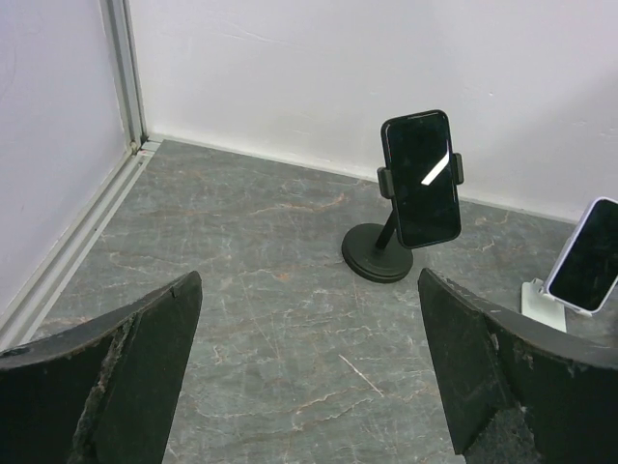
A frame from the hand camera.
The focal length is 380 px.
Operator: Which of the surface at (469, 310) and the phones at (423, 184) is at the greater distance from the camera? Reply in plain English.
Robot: Between the surface at (469, 310) and the phones at (423, 184), the greater distance from the camera belongs to the phones at (423, 184).
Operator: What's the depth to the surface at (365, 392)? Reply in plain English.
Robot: From where the picture was taken, the surface at (365, 392) is about 17.3 inches away.
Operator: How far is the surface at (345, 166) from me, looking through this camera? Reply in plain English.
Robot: From the look of it, the surface at (345, 166) is 29.2 inches from the camera.
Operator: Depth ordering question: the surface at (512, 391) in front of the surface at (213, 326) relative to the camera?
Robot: Yes.
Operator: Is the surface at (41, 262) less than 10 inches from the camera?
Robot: No.
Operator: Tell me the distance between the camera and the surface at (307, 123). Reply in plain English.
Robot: From the viewpoint of this photo, the surface at (307, 123) is 27.3 inches away.
